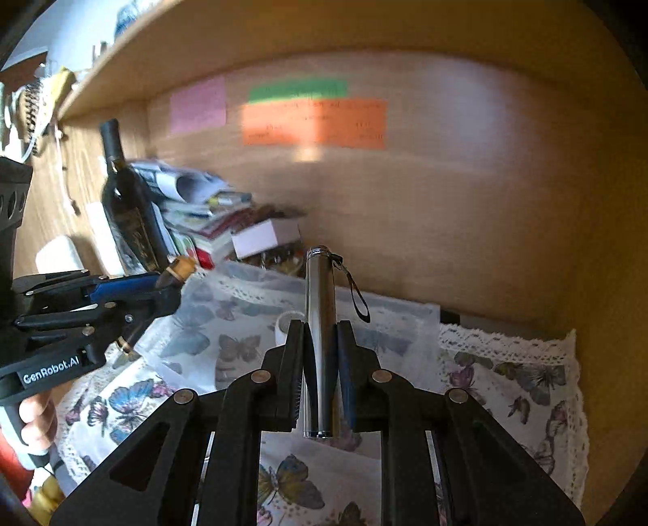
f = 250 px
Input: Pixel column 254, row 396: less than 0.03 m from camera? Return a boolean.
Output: false
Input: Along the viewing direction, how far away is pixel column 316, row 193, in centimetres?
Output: Roughly 33.2 cm from the viewpoint.
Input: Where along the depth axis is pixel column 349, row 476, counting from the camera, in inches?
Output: Depth: 6.0 in.
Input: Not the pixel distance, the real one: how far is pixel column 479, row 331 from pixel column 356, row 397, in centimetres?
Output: 27.4 cm
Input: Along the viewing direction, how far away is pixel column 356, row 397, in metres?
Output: The depth is 0.072 m.
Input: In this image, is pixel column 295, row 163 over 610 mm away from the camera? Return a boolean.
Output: false
